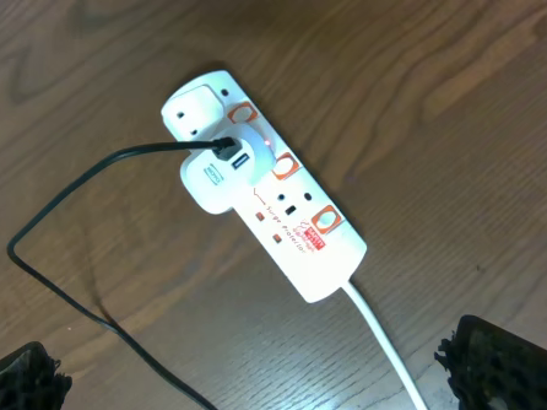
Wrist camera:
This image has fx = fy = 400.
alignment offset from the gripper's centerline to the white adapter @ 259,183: 0.6 inches to the right, 1.4 inches down.
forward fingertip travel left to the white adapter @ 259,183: 9.1 inches.
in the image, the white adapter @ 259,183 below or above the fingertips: Above.
